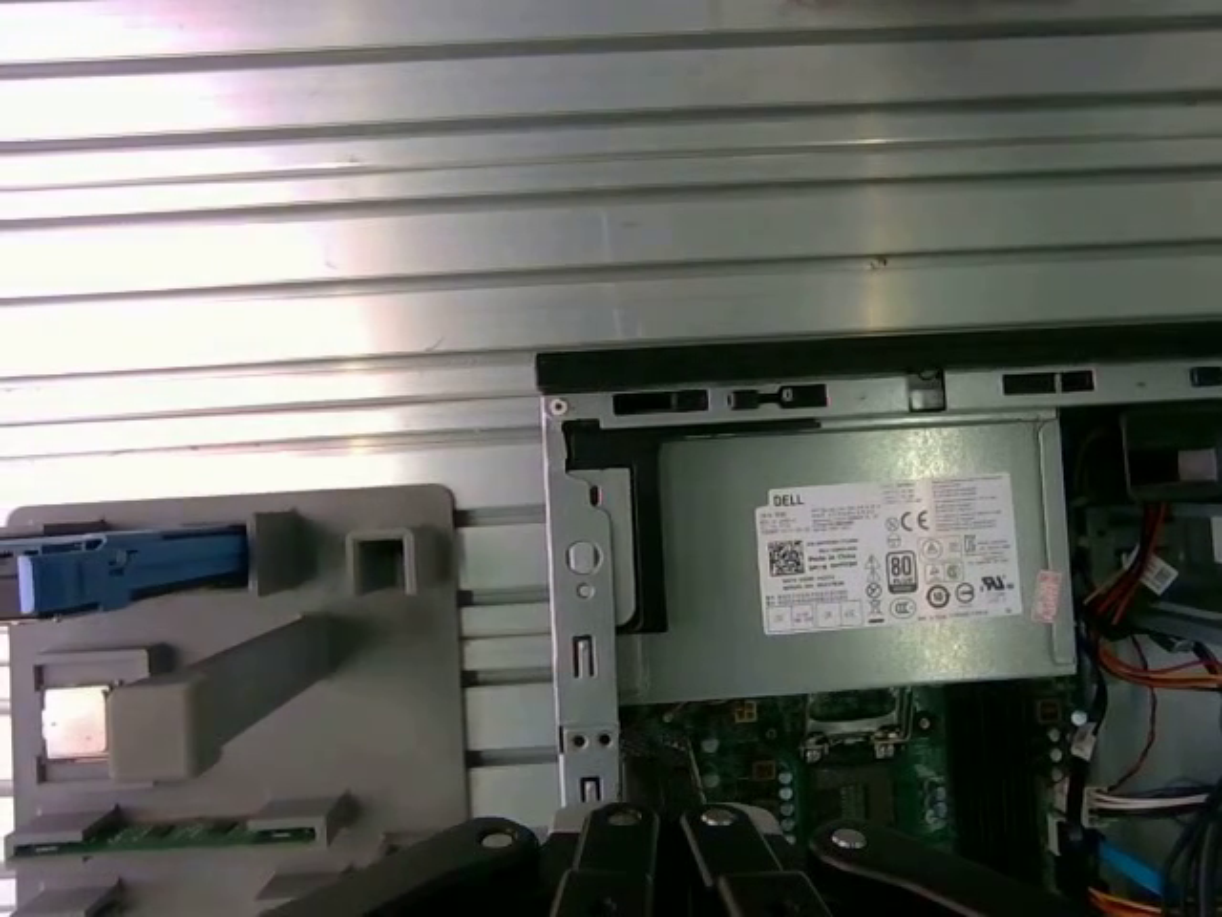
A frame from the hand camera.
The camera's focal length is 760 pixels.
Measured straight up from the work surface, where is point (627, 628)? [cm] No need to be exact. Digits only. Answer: 17
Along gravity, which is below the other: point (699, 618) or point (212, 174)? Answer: point (212, 174)
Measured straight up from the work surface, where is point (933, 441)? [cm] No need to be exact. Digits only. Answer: 16
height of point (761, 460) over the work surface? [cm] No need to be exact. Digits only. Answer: 16
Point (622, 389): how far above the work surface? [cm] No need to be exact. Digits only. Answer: 17
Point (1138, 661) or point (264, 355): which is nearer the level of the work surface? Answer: point (264, 355)
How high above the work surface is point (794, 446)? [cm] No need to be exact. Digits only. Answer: 16
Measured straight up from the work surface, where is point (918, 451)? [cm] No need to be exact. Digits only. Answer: 16
